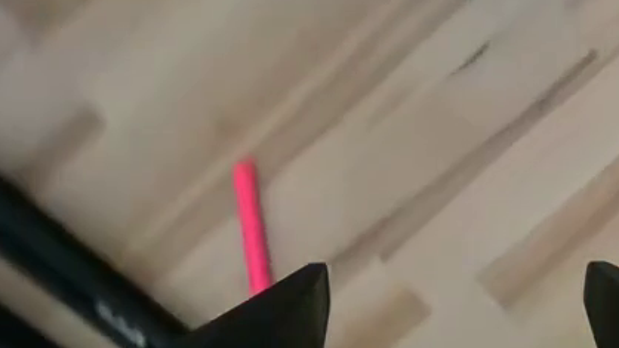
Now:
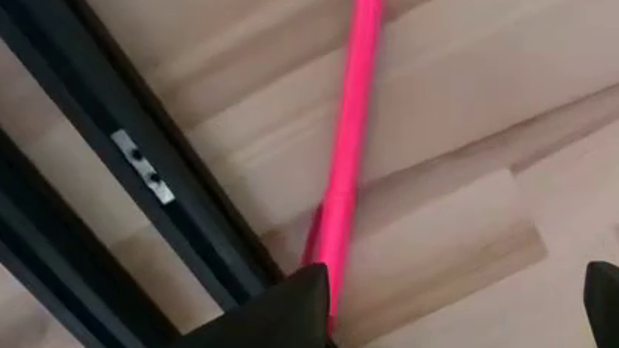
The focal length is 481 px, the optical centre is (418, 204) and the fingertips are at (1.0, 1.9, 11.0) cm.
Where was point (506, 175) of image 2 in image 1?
[379, 263]
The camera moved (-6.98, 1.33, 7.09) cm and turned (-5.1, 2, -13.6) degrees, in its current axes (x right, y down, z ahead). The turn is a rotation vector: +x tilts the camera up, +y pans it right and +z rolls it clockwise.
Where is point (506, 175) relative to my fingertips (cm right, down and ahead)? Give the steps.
Match in image 1: (379, 263)
Lens distortion: small
Corrected for the turn = (379, 263) rotated by (5.1, -2, 13.6) degrees = (355, 208)
Shift in x = 355 − 506 = -151 px
Pixels from centre = 355 − 418 = -63 px
Depth = (focal length × move right − pixels from centre × move ahead) ÷ shift = (481 × (-6.98) − (-63) × 7.09) ÷ (-151) = (-3357.38 − (-446.67)) ÷ (-151) = -2910.71 ÷ (-151) = 19.3 cm
Right of the camera = (x − centre x) × depth ÷ focal length = (506 − 418) × 19.3 ÷ 481 = 3.5 cm
Down from the camera = (y − centre y) × depth ÷ focal length = (175 − 204) × 19.3 ÷ 481 = -1.2 cm
Offset = (right, down, depth) − fingertips = (3.5, -1.2, 19.3) − (1.0, 1.9, 11.0) = (2.5, -3.1, 8.3) cm
If I closed now, would that point be between the fingertips? no
